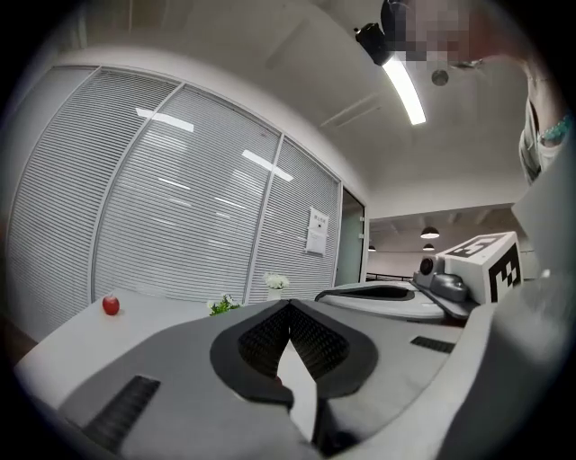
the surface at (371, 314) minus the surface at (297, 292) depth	-1.22 m
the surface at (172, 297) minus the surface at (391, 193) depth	-1.63 m
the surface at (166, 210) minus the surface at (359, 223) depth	-1.82 m
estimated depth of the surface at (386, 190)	2.38 m
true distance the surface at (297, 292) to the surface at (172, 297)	1.07 m
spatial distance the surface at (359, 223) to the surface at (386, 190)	0.91 m
